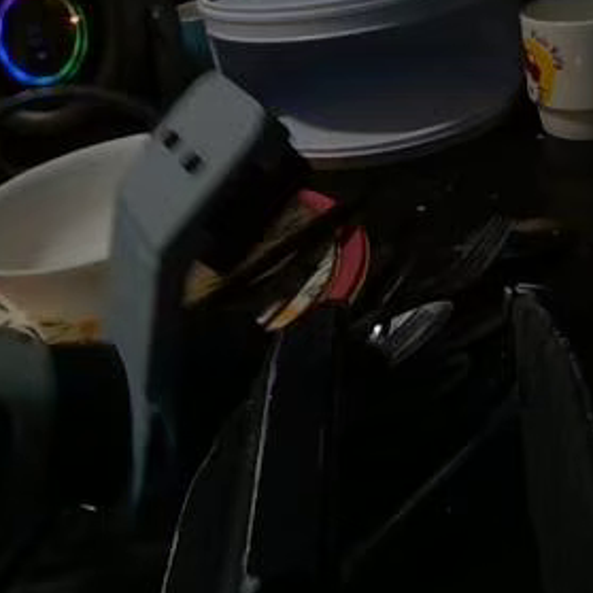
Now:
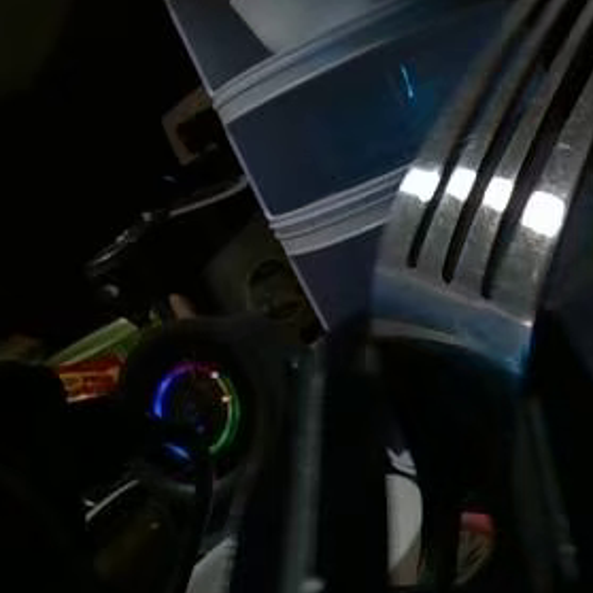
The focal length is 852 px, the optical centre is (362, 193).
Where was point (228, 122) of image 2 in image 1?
out of view
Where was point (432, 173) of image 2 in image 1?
moved
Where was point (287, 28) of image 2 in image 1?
out of view
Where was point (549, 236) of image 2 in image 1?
moved
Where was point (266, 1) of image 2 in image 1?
out of view
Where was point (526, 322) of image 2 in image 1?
on the gripper
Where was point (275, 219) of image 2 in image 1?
out of view
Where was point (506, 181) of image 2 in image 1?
moved
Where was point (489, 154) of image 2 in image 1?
on the gripper
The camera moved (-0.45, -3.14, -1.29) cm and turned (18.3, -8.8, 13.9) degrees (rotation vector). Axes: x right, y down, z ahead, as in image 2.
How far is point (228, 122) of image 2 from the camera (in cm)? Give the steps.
In image 1: out of view, so can't triangulate
Estimated depth ≈ 58.2 cm
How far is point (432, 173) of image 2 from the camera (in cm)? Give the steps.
In image 1: it moved, so can't triangulate
Estimated depth ≈ 10.3 cm
